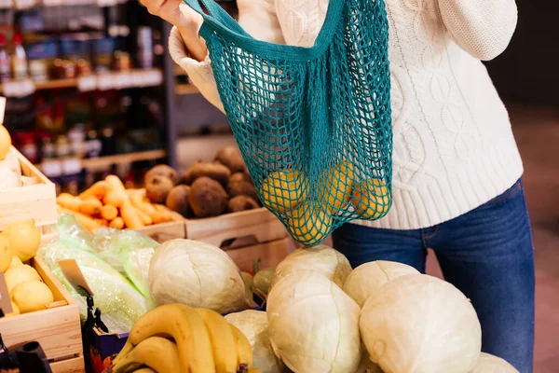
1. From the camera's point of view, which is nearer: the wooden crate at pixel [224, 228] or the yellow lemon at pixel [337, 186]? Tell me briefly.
Looks like the yellow lemon.
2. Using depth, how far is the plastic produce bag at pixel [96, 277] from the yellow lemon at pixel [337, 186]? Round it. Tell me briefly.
approx 0.6 m
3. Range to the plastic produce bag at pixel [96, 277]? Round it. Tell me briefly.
Somewhere near 2.1 m.
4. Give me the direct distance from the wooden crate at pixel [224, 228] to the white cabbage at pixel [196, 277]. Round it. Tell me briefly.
Just about 1.0 m.
